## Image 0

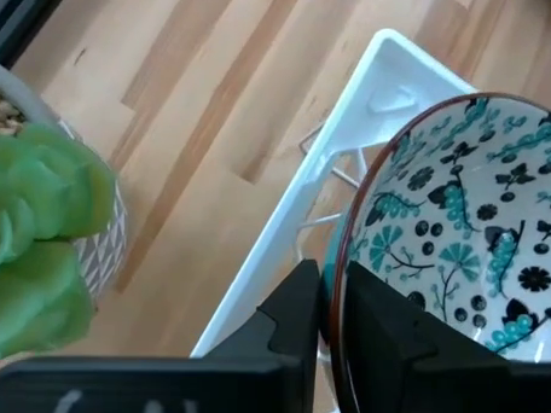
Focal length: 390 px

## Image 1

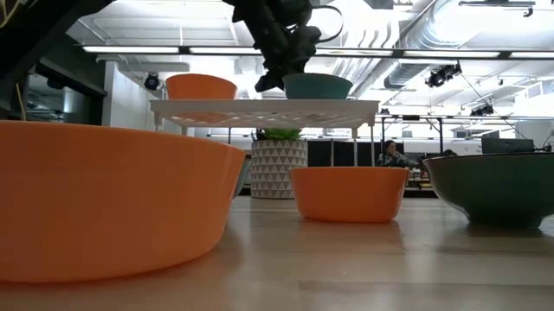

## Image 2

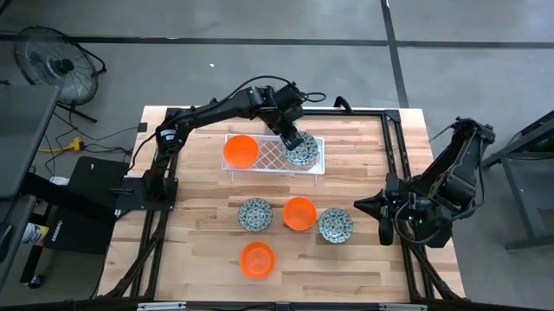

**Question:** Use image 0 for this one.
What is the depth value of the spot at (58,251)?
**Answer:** ~13.3 cm

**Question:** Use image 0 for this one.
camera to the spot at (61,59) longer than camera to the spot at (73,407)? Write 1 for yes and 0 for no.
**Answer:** 1

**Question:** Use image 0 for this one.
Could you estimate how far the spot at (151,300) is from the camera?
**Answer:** ~27.9 cm

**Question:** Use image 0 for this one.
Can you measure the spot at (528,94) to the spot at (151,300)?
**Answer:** ~38.0 cm

